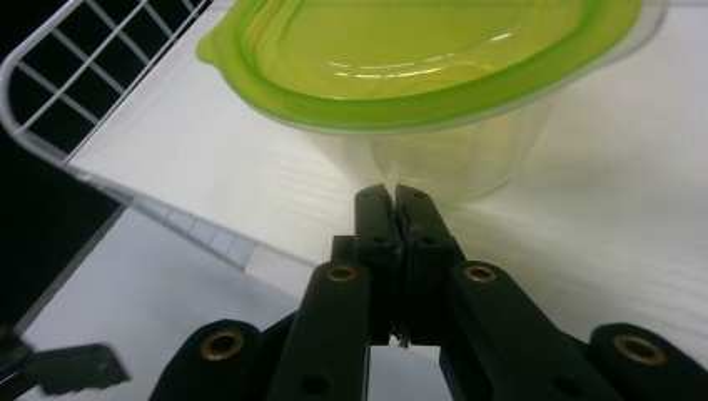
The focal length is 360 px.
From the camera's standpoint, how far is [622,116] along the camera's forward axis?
32.5 cm

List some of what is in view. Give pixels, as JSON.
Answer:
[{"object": "container", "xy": [434, 76]}]

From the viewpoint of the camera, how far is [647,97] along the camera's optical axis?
0.329m

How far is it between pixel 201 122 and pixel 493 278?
17.8cm

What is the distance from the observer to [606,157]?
0.308 meters

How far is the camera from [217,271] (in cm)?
38.2

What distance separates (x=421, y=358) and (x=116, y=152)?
0.833 ft

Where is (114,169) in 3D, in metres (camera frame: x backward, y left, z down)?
(-0.196, 0.130, -0.017)

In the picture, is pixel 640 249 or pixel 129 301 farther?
pixel 129 301

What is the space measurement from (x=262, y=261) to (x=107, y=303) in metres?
0.203

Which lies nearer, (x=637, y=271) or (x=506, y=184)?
(x=637, y=271)

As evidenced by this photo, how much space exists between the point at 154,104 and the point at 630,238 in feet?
1.120

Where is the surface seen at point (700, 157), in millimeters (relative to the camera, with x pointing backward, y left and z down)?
(-286, -275, -33)

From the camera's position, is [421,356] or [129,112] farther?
[421,356]

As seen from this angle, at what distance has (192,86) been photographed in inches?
8.54

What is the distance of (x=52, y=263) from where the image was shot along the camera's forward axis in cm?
115.2

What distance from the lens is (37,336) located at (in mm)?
413

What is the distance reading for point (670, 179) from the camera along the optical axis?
11.16 inches
